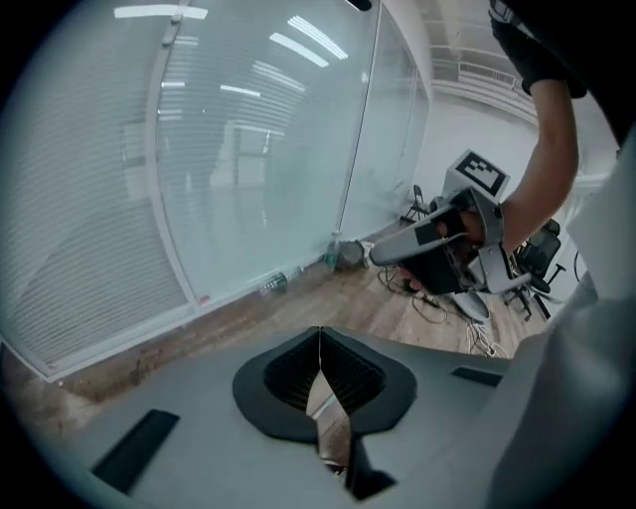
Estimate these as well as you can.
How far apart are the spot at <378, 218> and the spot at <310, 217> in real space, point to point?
49.9in.
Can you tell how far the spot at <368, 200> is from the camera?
56.6in.
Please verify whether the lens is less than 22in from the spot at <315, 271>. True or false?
False.
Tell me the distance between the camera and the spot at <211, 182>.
18.0in.
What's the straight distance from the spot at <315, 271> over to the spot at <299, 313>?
15.1in.
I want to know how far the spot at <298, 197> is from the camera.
31.7in.
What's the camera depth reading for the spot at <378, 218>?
73.8in.
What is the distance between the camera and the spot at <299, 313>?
30.3in.
